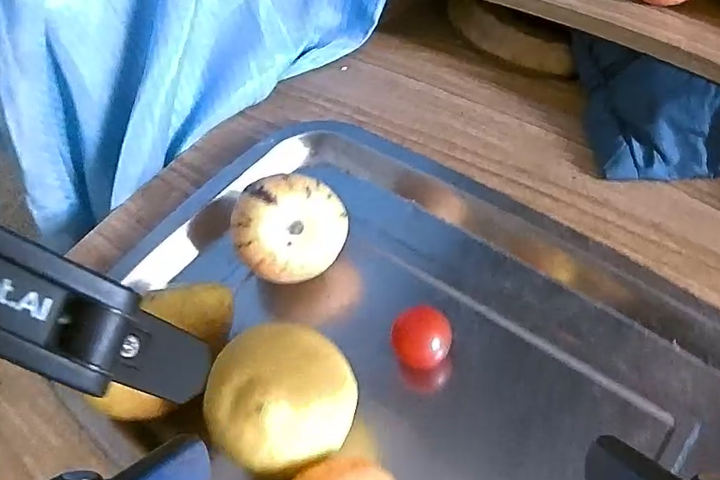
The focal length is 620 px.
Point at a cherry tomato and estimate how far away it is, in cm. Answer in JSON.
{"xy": [422, 337], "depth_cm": 24.7}
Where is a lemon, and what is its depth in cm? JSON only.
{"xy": [279, 399], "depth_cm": 19.3}
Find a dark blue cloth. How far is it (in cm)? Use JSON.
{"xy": [682, 120], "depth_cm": 29.1}
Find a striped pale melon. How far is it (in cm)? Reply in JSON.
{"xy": [290, 228], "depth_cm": 26.2}
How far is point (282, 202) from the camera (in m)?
0.260
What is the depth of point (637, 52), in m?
0.300
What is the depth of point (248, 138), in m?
0.356
